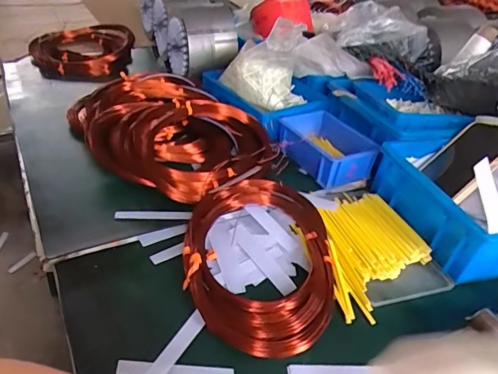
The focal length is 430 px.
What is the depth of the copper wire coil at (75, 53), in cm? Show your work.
Edges: (29, 55), (135, 38)
Real span: about 25.3 cm
Apparent span = sqrt((135 - 29)^2 + (55 - 38)^2) = 107 px
Depth = focal length * real span / apparent span = 430 * 25.3 / 107 = 101.7 cm
